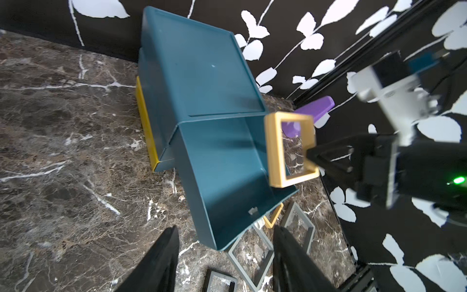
Do you know how far the fingertips are from the yellow strip seen at (149, 145)? Tell me briefly. -> About 31.8 cm.
